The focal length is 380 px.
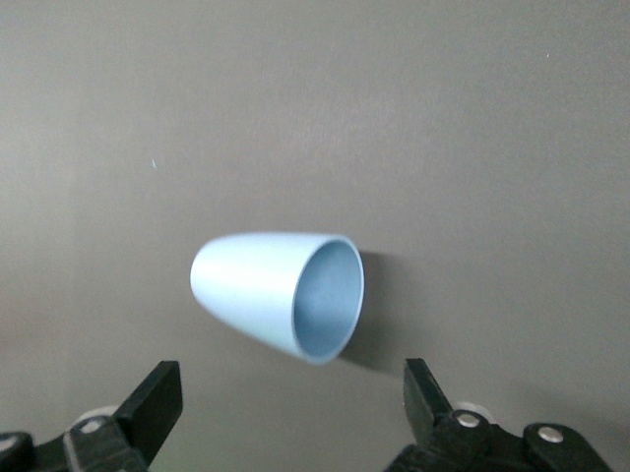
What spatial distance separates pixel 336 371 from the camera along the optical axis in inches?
10.99

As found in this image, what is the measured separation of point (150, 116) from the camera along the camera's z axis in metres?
0.380

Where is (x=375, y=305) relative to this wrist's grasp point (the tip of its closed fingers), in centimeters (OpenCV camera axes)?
(5.0, -1.7, 10.1)

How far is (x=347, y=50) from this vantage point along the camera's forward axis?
27.7 cm

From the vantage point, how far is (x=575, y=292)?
0.209 meters

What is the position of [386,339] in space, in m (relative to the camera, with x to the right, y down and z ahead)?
(0.047, 0.068, 0.261)

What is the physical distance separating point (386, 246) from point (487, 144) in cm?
9.0

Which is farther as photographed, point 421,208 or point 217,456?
point 217,456

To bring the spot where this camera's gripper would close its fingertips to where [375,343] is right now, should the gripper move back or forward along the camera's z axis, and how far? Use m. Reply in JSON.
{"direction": "forward", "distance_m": 0.100}

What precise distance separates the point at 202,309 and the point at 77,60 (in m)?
0.341

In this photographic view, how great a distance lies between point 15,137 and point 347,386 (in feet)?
1.811

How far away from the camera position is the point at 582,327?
8.15 inches

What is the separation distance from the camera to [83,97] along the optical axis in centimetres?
43.7

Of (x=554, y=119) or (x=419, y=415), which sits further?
(x=554, y=119)

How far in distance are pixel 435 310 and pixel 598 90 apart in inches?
6.01

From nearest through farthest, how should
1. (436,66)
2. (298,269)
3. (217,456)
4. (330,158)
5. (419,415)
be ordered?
(419,415) → (298,269) → (436,66) → (330,158) → (217,456)

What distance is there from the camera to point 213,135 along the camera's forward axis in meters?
0.339

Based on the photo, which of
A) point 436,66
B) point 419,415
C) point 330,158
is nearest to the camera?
point 419,415

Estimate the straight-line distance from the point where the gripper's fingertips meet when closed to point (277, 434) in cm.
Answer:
16.9

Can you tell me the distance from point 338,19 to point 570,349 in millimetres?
267

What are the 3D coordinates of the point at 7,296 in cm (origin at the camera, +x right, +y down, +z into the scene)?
(-42.9, 7.8, 52.3)

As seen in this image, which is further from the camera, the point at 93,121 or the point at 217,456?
the point at 93,121

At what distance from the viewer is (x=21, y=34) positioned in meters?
0.506

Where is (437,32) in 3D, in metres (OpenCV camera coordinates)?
(0.078, -0.135, 0.246)

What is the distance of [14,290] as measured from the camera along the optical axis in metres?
0.513

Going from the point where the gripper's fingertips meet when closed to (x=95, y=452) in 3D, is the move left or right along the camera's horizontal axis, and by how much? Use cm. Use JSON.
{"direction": "left", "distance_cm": 4.6}

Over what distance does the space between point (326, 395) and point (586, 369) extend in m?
0.166
